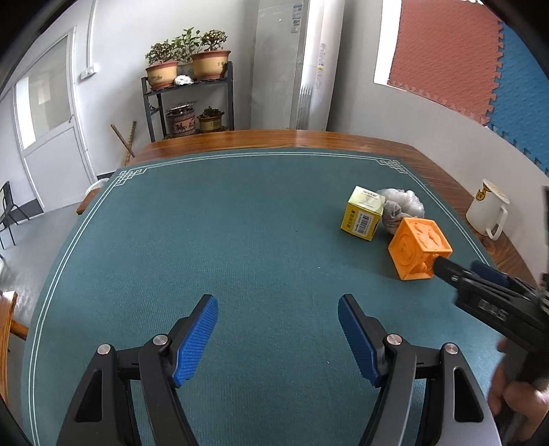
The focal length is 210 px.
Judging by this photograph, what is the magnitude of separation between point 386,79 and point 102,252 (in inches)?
48.66

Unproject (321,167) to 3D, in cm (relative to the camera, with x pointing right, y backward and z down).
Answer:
(9.0, -40.4, -15.0)

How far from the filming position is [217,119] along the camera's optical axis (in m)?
1.245

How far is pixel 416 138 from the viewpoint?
2.113 ft

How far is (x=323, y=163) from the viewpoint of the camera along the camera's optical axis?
0.418 m

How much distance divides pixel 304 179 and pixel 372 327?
319mm

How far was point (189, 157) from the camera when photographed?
1.392 ft

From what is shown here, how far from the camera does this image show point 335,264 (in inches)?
9.10

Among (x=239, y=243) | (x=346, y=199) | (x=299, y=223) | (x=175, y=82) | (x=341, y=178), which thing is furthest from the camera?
(x=175, y=82)

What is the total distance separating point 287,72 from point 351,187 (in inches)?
41.14

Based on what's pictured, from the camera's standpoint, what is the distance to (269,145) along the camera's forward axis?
1.586 feet

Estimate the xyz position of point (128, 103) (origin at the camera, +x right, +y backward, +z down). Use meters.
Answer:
(-1.226, -1.132, -1.136)

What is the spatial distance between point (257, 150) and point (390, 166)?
1.082 ft

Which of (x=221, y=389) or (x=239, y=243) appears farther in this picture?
(x=239, y=243)

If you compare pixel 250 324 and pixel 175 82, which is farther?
pixel 175 82

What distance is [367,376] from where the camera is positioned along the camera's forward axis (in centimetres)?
6.5

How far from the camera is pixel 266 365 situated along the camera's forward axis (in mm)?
152

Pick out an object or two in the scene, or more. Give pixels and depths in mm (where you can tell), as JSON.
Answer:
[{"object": "box", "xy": [363, 214], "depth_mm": 239}, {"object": "cloth", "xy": [392, 214], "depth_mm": 238}, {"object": "plant shelf", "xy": [188, 99]}, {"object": "bag", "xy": [403, 199], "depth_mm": 288}, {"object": "cube", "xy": [418, 247], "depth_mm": 187}]
